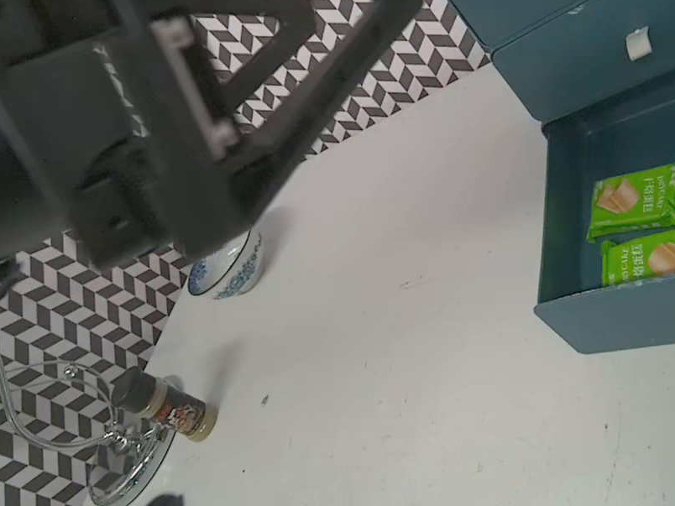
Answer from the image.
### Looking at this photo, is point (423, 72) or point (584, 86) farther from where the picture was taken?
Point (423, 72).

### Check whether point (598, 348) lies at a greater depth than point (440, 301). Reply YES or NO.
NO.

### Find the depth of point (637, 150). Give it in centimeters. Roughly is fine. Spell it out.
Forty centimetres.

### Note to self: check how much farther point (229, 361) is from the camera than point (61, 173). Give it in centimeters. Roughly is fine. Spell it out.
Fifty-three centimetres.

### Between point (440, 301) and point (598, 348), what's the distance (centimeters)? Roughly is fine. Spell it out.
Fourteen centimetres.

